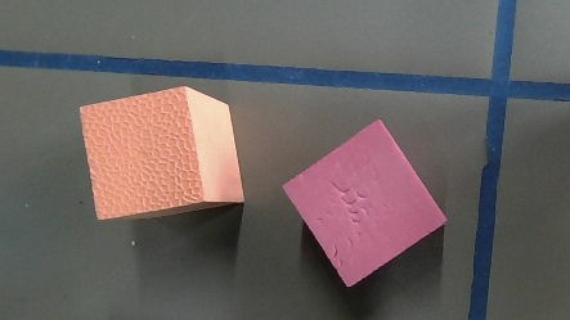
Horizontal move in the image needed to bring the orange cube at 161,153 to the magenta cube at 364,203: right.
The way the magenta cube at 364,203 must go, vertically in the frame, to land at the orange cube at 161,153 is up.
